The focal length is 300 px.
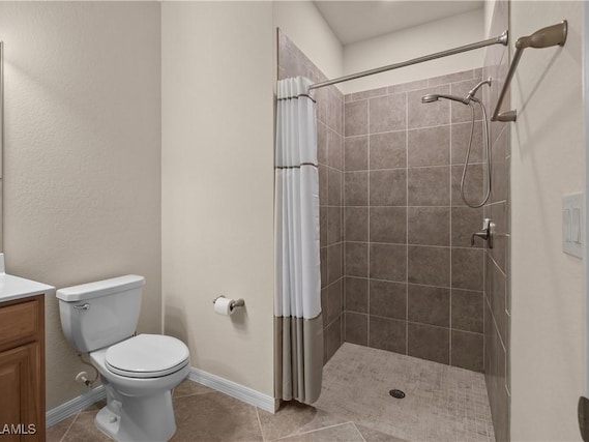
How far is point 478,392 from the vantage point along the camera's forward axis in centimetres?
200

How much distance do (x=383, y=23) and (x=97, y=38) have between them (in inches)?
84.5

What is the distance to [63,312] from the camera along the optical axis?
1642 mm

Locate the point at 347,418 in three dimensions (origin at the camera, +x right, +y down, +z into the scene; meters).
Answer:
(0.31, 1.16, 1.74)

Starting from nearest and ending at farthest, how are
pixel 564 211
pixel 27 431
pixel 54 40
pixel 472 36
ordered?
pixel 564 211 → pixel 27 431 → pixel 54 40 → pixel 472 36

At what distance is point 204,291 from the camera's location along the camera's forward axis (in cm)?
212

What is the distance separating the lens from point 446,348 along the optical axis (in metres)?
2.37

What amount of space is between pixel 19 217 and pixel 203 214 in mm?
974

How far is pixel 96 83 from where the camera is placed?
1911mm

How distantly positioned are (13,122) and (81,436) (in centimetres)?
171

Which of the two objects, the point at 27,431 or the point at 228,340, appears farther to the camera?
the point at 228,340

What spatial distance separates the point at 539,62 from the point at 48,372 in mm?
2610

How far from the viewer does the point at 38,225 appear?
1.67m

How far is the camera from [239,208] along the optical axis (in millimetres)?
1948

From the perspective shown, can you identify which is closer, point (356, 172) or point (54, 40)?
point (54, 40)

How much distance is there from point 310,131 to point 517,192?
105 cm

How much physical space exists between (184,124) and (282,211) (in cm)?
106

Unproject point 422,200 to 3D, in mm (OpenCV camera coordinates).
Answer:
(1057, -171, 2440)

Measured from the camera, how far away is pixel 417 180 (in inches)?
96.6

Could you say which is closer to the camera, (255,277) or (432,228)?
(255,277)

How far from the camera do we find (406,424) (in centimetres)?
170

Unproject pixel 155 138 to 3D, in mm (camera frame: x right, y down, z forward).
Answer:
(-1058, -632, 2271)

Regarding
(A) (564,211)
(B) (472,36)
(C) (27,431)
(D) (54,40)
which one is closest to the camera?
(A) (564,211)
